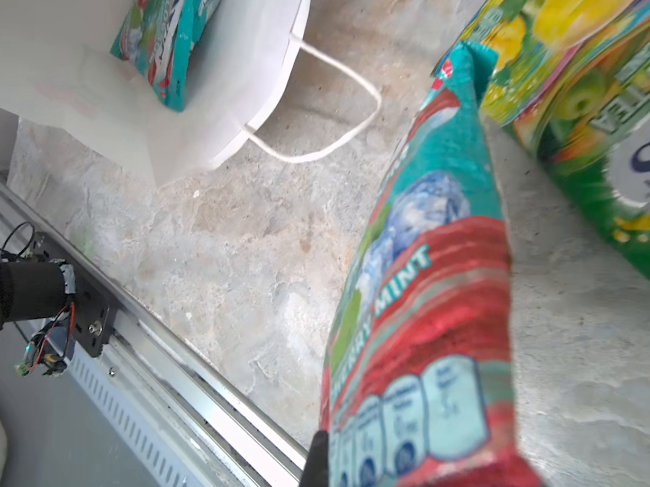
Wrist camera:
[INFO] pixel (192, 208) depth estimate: 35 cm
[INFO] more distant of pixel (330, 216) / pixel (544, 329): Pixel (330, 216)
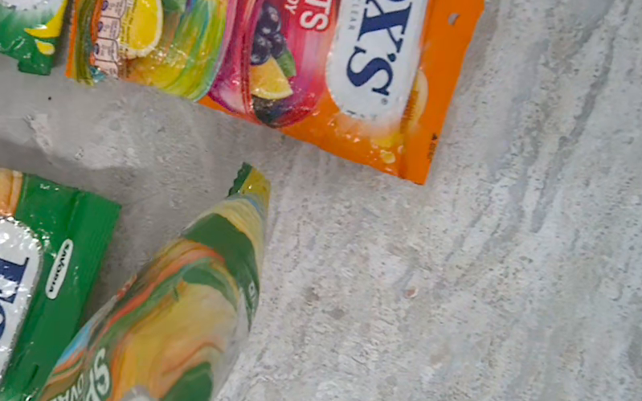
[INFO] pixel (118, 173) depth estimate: 23 cm
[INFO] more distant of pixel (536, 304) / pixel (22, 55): Pixel (536, 304)
